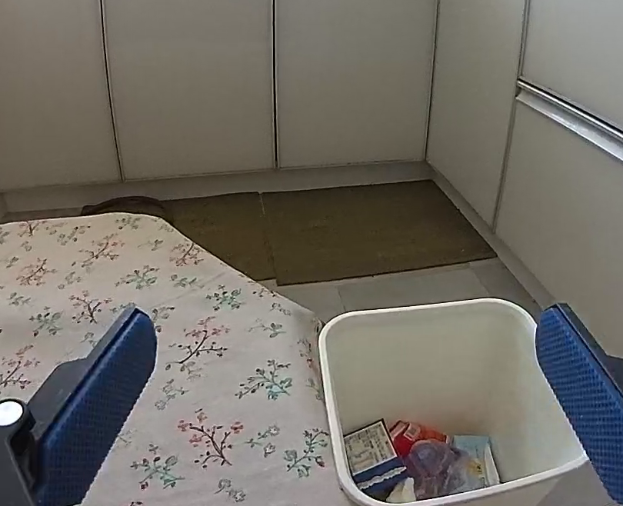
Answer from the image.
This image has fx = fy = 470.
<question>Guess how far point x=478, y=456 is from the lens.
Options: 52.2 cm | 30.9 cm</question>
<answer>52.2 cm</answer>
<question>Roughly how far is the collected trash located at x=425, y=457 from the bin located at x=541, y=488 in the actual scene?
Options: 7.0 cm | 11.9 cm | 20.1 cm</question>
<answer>20.1 cm</answer>
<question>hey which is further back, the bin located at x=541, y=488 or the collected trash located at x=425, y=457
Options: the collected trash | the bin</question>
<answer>the collected trash</answer>
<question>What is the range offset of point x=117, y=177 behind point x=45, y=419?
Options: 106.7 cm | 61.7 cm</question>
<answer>106.7 cm</answer>
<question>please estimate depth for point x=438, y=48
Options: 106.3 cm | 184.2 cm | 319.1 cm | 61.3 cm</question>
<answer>106.3 cm</answer>
